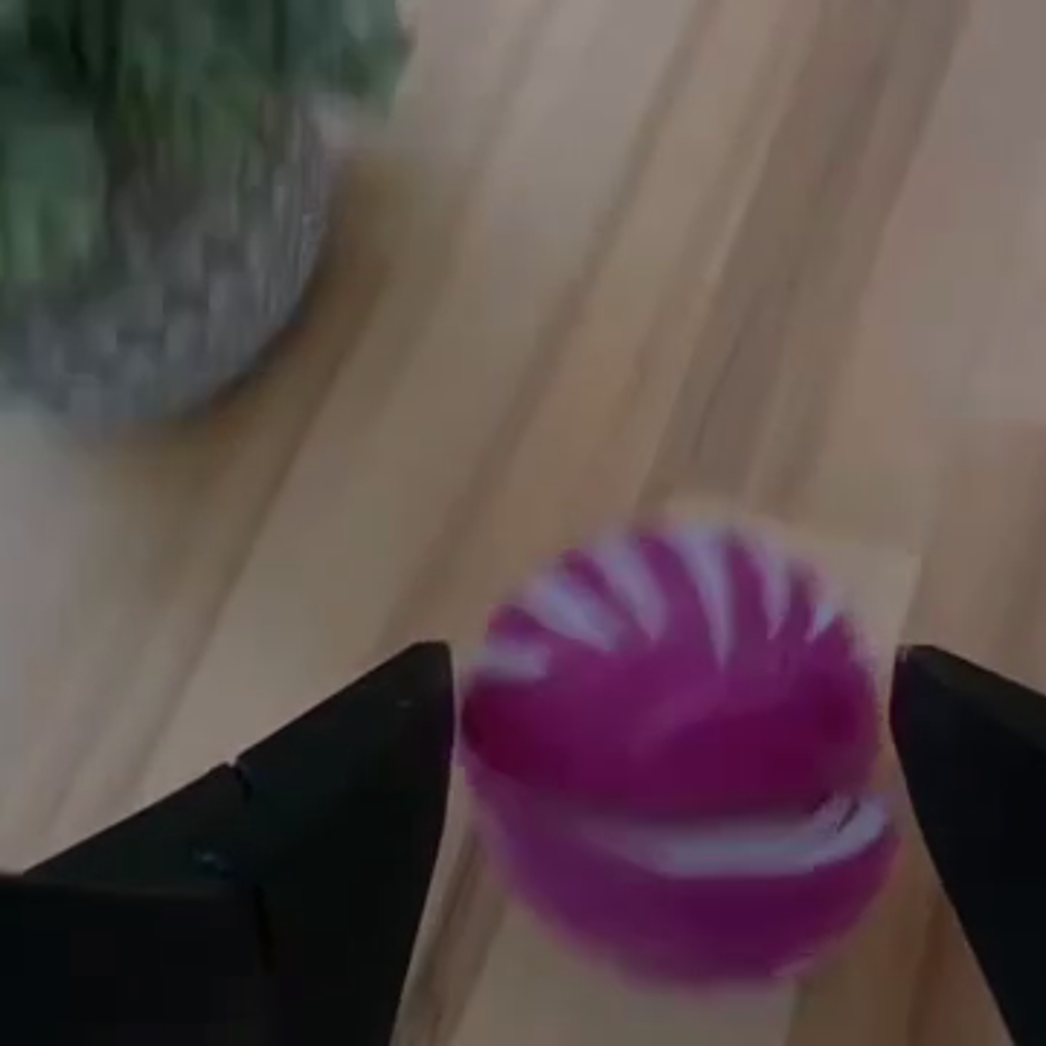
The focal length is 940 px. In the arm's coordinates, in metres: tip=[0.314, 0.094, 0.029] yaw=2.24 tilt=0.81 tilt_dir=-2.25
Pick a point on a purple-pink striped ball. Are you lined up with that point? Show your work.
Purple-pink striped ball: at (675, 751)
Going straight down, the gripper lands at: (674, 695)
Offset right in the picture ≈ 0.001 m
Offset up in the picture ≈ -0.007 m
Picture right, in the arm's axes = (cos(yaw), sin(yaw)) = (cos(2.24), sin(2.24)) = (-0.620, 0.784)
Picture up, in the arm's axes = (-sin(yaw), cos(yaw)) = (-0.784, -0.620)
Move = offset right * picture right + offset up * picture up = 0.001 * (-0.620, 0.784) + (-0.007) * (-0.784, -0.620) = (0.005, 0.005) m
Goal = tip + move = (0.314, 0.094) + (0.005, 0.005) = (0.319, 0.099) m
Length of the move = sqrt(0.005^2 + 0.005^2) = 0.007 m
Lined up (within 0.02 m)? 0.007 < 0.02, so yes
